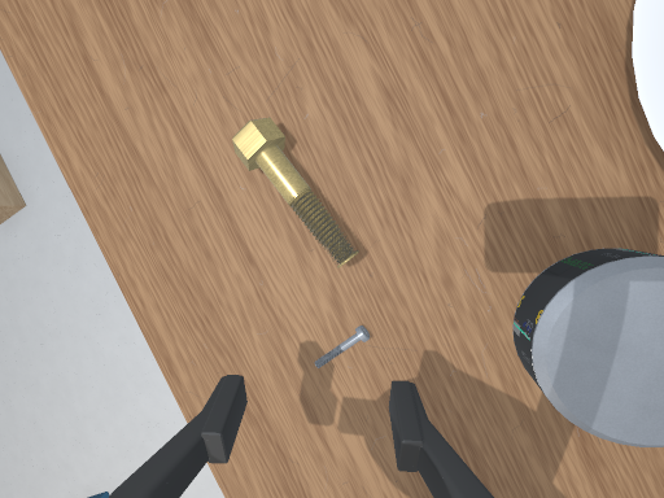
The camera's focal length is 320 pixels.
[request] Would the bolt at (344,345) be more than 430 mm from the camera in this shot?
[reply] No.
[request] Would the can at (599,343) be more than 200 mm from the camera in this shot?
[reply] No.
[request] Would the point at (410,260) be more than 100 mm from the camera in this shot?
[reply] Yes.
[request] Would the point at (314,444) be more than 300 mm from the camera in this shot?
[reply] No.
[request] Would the point at (645,479) be more than 300 mm from the camera in this shot?
[reply] No.
[request] Would the point at (354,435) be more than 500 mm from the camera in this shot?
[reply] No.
